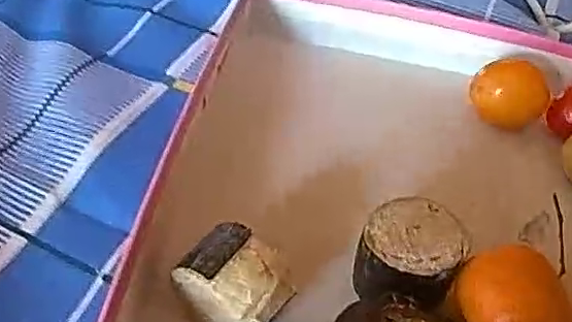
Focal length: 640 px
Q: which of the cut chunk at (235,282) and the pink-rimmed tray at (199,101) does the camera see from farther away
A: The pink-rimmed tray.
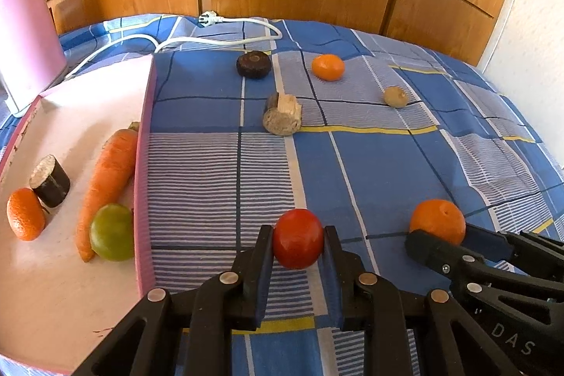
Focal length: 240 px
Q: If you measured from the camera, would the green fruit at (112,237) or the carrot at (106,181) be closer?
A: The green fruit.
